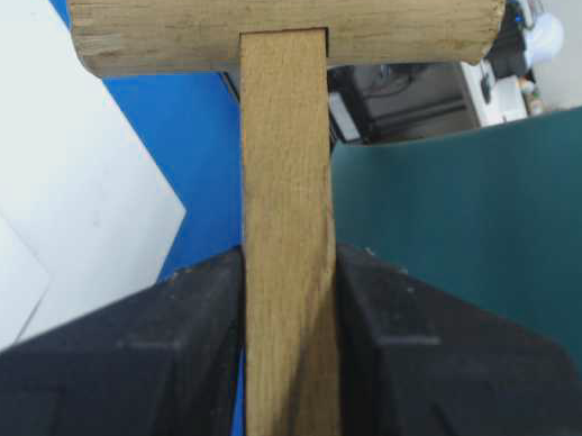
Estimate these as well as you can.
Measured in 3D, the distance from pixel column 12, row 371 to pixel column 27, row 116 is 34.8 centimeters.
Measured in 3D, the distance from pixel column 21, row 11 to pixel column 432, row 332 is 38.8 centimeters.
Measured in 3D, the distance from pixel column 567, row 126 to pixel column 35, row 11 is 43.6 centimeters.
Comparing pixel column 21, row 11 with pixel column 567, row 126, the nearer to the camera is pixel column 21, row 11.
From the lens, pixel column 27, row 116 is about 39.6 centimeters away.
